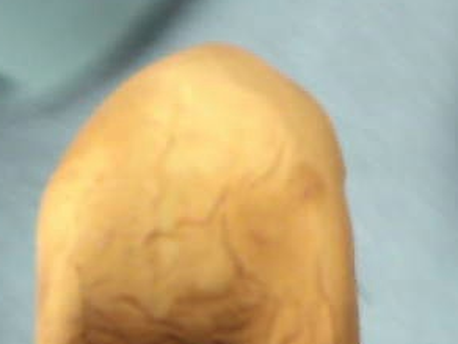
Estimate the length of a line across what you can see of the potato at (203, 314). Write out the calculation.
Real size ≈ 4.8 cm
Opposite edges: (36, 325), (357, 304)
Apparent size = √((357 − 36)² + (325 − 304)²) = 322 px
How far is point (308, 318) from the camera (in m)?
0.097
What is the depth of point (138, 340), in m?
0.095
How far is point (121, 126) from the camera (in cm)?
10.1
